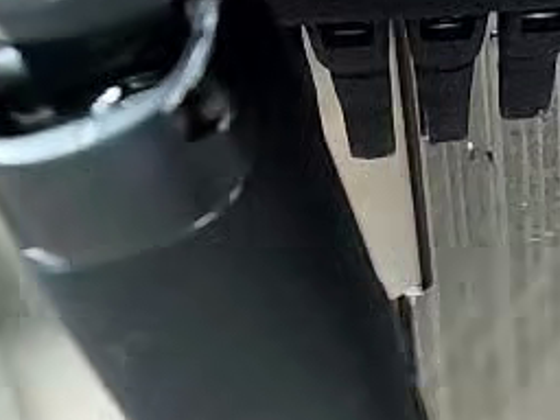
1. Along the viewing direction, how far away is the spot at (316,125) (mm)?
Its depth is about 69 millimetres.
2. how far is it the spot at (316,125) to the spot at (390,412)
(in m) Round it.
Looks like 0.04 metres.
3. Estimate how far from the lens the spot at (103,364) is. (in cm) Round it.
Roughly 7 centimetres.
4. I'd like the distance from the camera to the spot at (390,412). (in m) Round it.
It's 0.08 metres away.
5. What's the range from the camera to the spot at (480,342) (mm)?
Looks like 763 millimetres.
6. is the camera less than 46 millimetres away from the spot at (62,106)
No.
